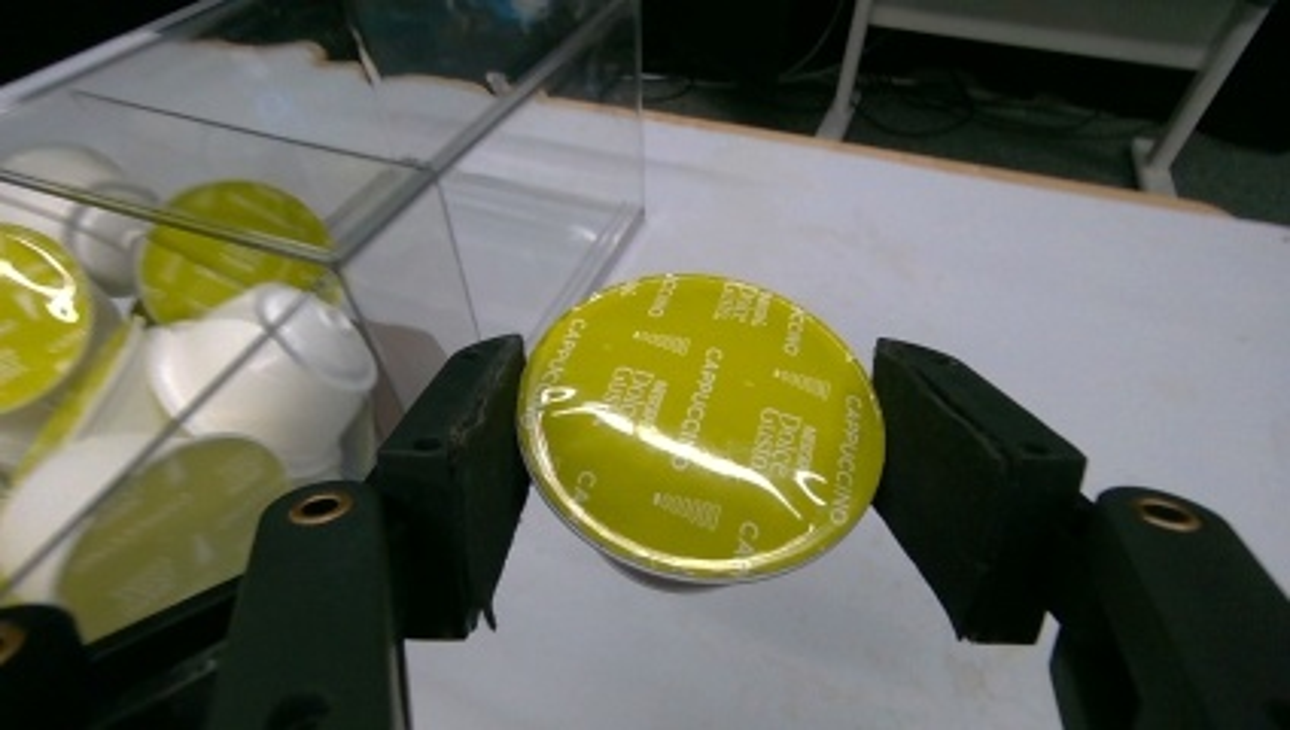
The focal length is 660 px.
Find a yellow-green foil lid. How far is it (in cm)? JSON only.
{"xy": [701, 421], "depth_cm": 8.3}
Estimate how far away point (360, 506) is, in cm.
6.6
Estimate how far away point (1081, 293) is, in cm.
30.0
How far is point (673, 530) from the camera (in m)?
0.07
